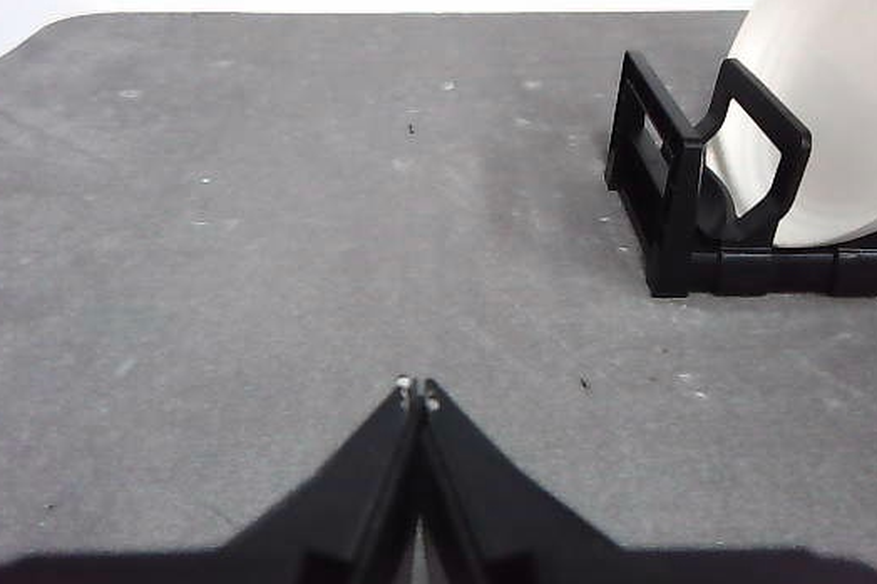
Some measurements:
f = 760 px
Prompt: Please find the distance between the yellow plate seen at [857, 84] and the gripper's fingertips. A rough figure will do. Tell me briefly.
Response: Roughly 339 millimeters.

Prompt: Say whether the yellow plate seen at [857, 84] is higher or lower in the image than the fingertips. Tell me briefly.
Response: The yellow plate seen at [857, 84] is higher in the image.

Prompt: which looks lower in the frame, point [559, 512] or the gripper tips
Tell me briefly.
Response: In the frame, point [559, 512] appears lower than the gripper tips.

